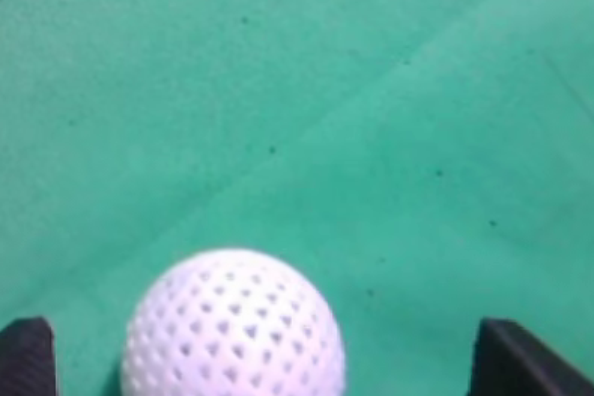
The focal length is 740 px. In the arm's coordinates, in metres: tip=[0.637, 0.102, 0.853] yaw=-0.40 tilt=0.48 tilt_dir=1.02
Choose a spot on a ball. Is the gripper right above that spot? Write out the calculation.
Ball: pixel (233, 366)
Where the gripper would land: (270, 375)
Offset right in the picture ~ -0.006 m
Offset up in the picture ~ 0.002 m
Picture right, in the arm's axes = (cos(yaw), sin(yaw)) = (cos(-0.40), sin(-0.40)) = (0.921, -0.389)
Picture up, in the arm's axes = (-sin(yaw), cos(yaw)) = (0.389, 0.921)
Move = offset right * picture right + offset up * picture up = -0.006 * (0.921, -0.389) + 0.002 * (0.389, 0.921) = (-0.005, 0.004) m
Target = tip + move = (0.637, 0.102) + (-0.005, 0.004) = (0.632, 0.106) m
Distance to move = sqrt((-0.005)**2 + 0.004**2) = 0.006 m
Lined up (within 0.02 m)? 0.006 < 0.02, so yes
